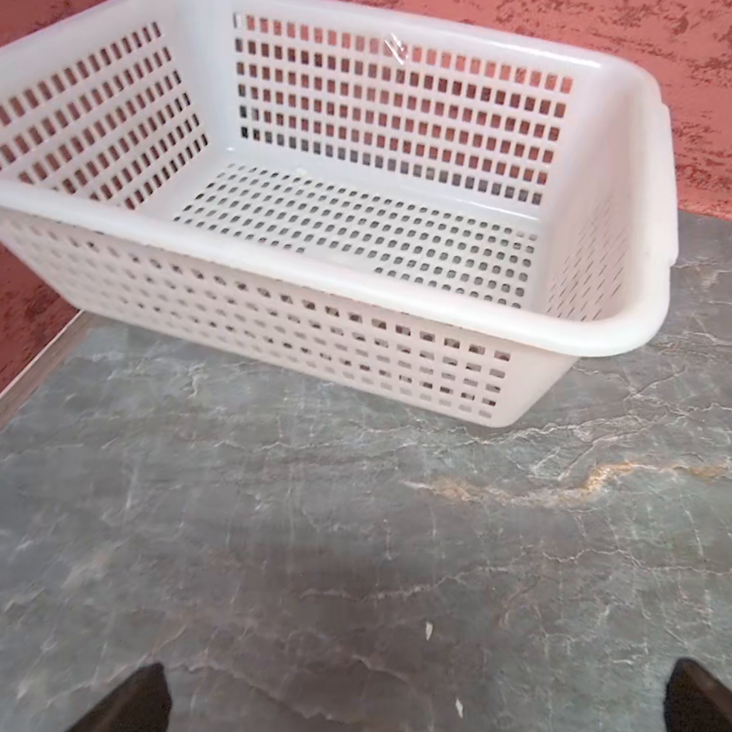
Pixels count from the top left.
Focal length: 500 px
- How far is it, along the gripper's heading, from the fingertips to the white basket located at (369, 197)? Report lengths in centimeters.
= 36.1
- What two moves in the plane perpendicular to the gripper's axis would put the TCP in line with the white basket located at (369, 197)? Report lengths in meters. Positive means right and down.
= (-0.032, -0.045)
